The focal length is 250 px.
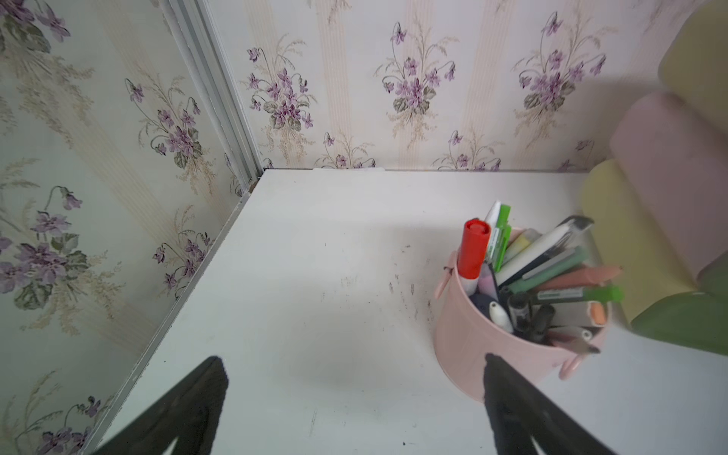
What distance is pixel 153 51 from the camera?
32.0 centimetres

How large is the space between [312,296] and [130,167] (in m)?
0.255

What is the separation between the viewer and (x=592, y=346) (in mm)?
144

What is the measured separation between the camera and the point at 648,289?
0.226 meters

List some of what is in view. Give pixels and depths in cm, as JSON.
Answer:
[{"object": "pink plastic pen cup", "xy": [472, 347], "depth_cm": 18.4}, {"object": "green marker", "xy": [571, 294], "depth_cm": 16.5}]

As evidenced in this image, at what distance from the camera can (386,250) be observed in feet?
1.148

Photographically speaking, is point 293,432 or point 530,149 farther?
point 530,149

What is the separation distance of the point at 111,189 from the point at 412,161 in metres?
0.424

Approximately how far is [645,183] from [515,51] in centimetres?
22.4

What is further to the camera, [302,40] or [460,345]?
[302,40]

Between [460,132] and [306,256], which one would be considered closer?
[306,256]

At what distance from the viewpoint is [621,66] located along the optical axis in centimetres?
35.0

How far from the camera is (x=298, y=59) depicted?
0.384 metres

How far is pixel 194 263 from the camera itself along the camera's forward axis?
394 mm

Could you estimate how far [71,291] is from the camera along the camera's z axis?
0.808 ft

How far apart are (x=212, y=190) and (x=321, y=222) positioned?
0.640 feet

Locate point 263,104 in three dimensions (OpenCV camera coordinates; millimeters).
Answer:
(-163, -190, 433)

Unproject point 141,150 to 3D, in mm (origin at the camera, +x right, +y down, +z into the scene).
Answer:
(-265, -84, 309)
